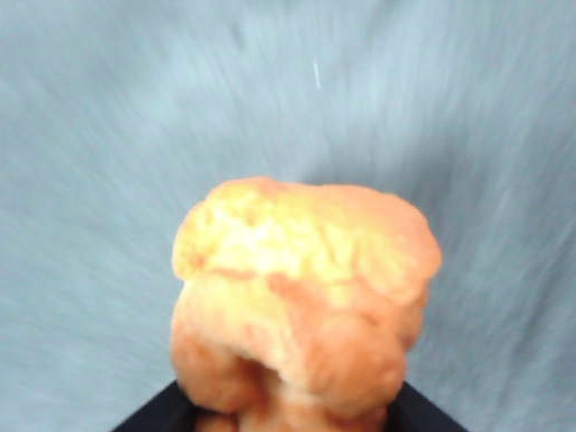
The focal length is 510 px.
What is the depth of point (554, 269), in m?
0.159
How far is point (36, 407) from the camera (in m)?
0.173
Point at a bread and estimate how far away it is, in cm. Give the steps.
Position in the image: (299, 311)
Edges: (171, 349), (406, 353)
Span in the image = sqrt((406 - 171)**2 + (353 - 349)**2) = 235 px
Real span ~ 4.1 cm
Distance = focal length * real span / span in the image = 510 * 4.1 / 235 = 8.9 cm
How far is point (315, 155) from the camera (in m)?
0.173
